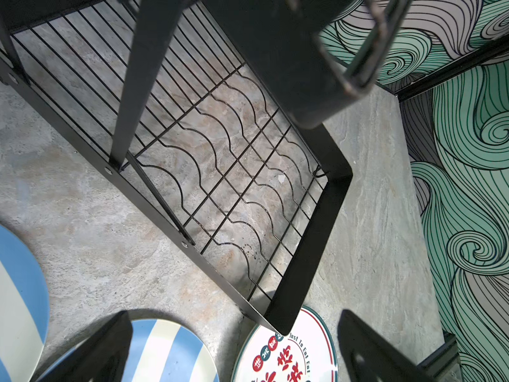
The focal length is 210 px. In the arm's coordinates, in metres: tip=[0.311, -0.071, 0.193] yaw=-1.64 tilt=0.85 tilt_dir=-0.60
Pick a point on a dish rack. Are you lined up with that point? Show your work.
Dish rack: pixel (135, 76)
Going straight down, the gripper lands at: (158, 274)
Error right in the image ≈ -0.049 m
Error up in the image ≈ 0.091 m
Image right, in the arm's axes = (cos(yaw), sin(yaw)) = (cos(-1.64), sin(-1.64)) = (-0.069, -0.998)
Image up, in the arm's axes = (-sin(yaw), cos(yaw)) = (0.998, -0.069)
Move = error right × image right + error up × image up = -0.049 × (-0.069, -0.998) + 0.091 × (0.998, -0.069) = (0.094, 0.043) m
New position = tip + move = (0.311, -0.071) + (0.094, 0.043) = (0.405, -0.028) m
Distance to move = √(0.094² + 0.043²) = 0.103 m
Lined up (within 0.02 m)? 0.103 ≥ 0.02, so no
